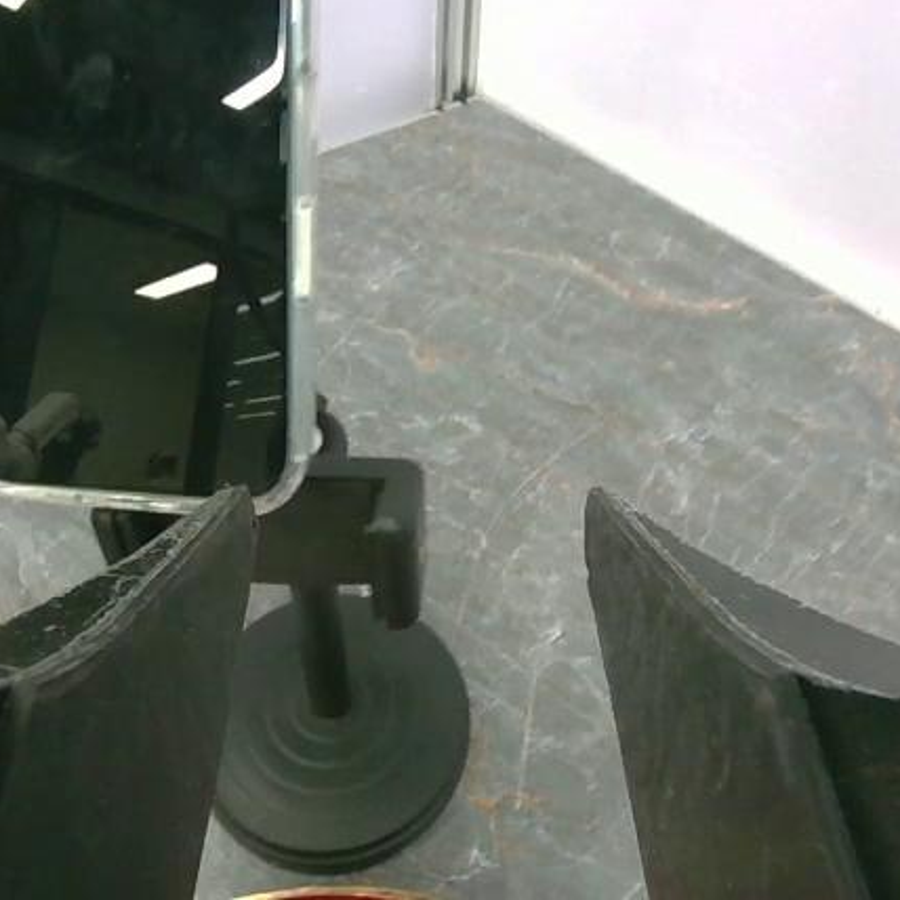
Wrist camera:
side-to-side offset of the black phone stand located at (343, 753) from fingertips
=> left by 1.2 inches
Distance from the jaw tips to the black phone stand located at (343, 753) along the approach axis?
=> 0.8 inches
